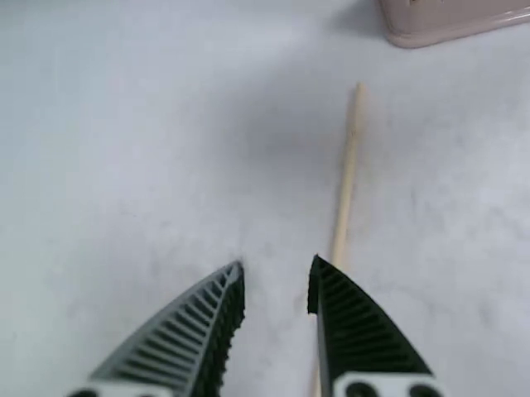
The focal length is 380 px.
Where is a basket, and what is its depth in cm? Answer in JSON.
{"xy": [447, 20], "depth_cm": 18.9}
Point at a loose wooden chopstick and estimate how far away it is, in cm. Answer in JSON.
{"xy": [347, 174], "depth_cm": 18.3}
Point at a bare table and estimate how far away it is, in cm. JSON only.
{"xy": [125, 124], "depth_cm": 22.4}
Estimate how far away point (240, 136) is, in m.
0.20
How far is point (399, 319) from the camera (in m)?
0.16
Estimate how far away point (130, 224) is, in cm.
20.0
